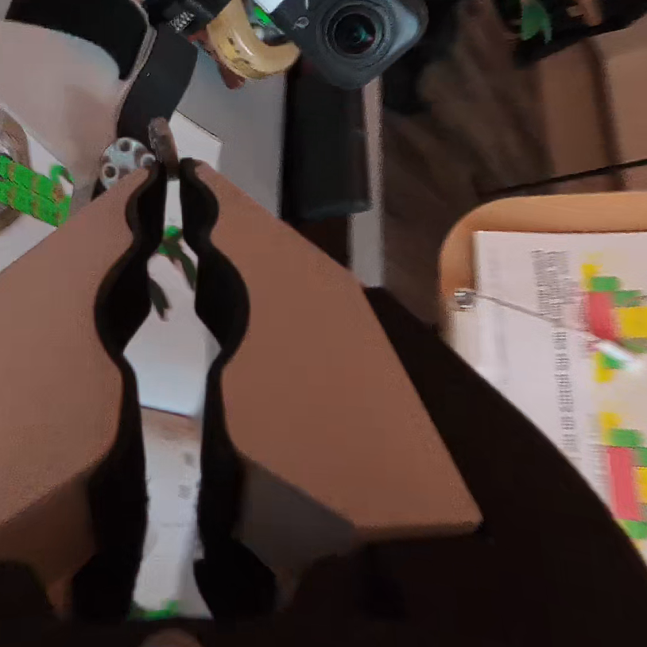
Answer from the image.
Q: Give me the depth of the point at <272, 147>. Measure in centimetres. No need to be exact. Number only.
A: 51
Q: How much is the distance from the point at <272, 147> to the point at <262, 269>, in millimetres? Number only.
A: 431
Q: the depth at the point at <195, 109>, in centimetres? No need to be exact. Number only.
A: 43
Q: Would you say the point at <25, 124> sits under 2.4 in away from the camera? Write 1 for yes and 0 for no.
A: 0
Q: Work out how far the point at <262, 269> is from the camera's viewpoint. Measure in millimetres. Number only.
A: 101
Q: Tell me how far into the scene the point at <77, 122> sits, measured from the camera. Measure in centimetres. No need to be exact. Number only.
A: 16
